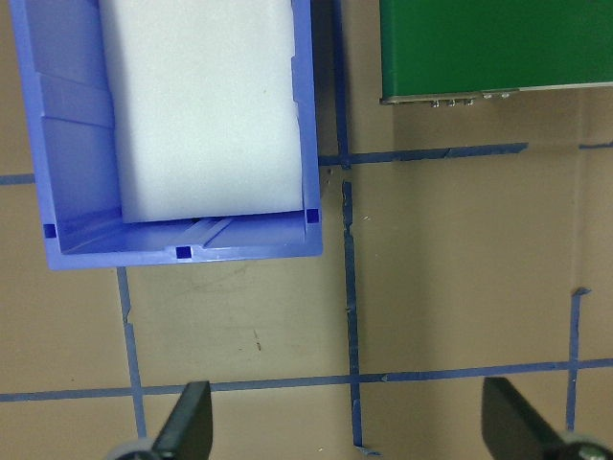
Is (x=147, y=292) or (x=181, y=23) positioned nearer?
(x=181, y=23)

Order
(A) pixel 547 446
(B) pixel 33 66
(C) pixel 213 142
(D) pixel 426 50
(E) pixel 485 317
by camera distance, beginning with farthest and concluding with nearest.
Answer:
(E) pixel 485 317 > (C) pixel 213 142 > (D) pixel 426 50 > (B) pixel 33 66 > (A) pixel 547 446

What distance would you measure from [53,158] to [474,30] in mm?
340

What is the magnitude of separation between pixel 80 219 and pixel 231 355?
218 millimetres

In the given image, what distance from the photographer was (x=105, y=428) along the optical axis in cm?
50.1

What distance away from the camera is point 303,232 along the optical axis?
355 mm

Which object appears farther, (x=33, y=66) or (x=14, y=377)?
(x=14, y=377)

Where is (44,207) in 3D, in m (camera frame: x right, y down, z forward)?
(-0.191, -0.017, 0.319)

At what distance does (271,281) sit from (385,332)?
0.134 meters

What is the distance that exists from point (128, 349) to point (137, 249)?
20.5 cm

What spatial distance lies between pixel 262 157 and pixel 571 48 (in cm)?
27.4

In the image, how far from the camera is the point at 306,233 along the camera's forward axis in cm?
32.1

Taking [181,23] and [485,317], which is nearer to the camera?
[181,23]

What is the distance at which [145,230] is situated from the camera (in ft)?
1.342

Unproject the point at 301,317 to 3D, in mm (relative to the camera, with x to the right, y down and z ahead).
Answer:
(-10, 93, 475)

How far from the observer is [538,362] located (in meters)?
0.481

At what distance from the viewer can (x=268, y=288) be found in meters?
0.470

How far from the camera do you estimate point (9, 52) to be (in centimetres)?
43.2

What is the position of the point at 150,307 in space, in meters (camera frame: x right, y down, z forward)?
(-0.171, 0.082, 0.475)

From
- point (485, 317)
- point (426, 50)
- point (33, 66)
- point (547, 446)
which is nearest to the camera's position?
point (547, 446)

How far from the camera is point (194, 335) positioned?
0.480 metres

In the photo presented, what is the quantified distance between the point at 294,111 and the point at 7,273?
1.150ft

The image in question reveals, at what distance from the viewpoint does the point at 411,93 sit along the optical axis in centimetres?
36.5
